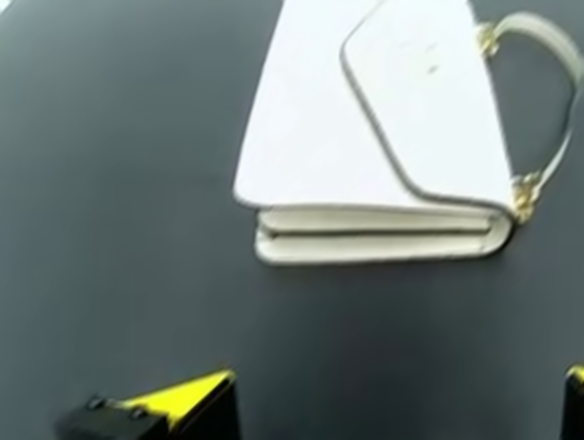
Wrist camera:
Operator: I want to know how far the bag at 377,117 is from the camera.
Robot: 21.4 cm.
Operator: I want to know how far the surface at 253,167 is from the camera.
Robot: 21.0 cm.
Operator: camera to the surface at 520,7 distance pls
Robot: 34.7 cm.
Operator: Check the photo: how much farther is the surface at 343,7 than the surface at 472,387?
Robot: 7.8 cm.
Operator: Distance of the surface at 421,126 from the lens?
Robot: 20.9 cm.
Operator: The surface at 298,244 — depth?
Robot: 24.0 cm.
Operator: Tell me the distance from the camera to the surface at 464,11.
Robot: 26.5 cm.
